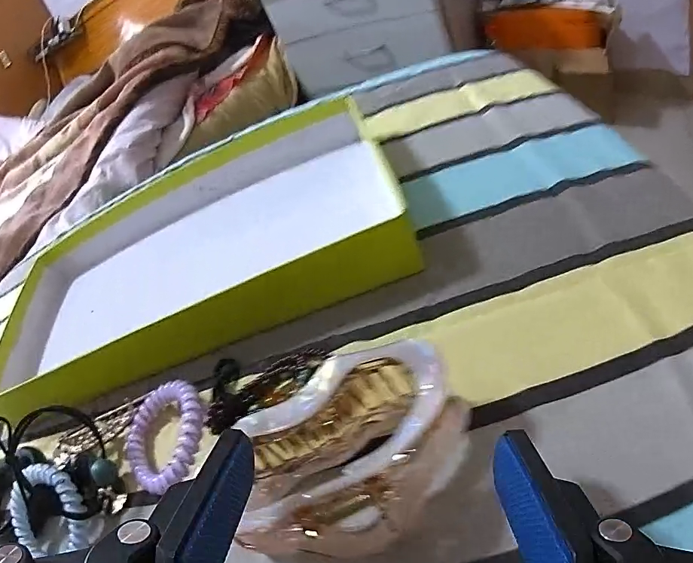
point-to-point distance the spot at pixel x=526, y=347–the pearly gold clip at x=352, y=457: 76 mm
measured depth of the spot at pixel x=678, y=165: 852 mm
deeper of the spot at pixel x=621, y=414 and the spot at pixel x=641, y=218: the spot at pixel x=641, y=218
farthest of the pearly gold clip at x=352, y=457 and the spot at pixel x=371, y=325: the spot at pixel x=371, y=325
closer one (the spot at pixel x=334, y=552, the spot at pixel x=526, y=347): the spot at pixel x=334, y=552
